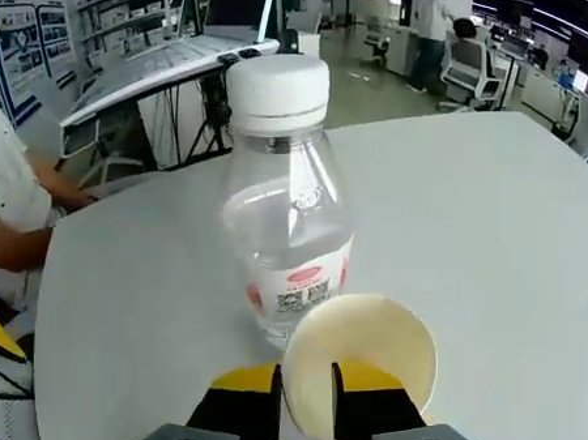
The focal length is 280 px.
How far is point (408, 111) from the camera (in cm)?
230.5
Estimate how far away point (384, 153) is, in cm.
35.9
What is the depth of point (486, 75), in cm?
169.0
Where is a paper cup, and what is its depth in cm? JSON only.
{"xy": [369, 327], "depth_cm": 12.5}
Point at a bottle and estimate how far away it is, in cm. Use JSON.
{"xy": [288, 221], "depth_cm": 9.2}
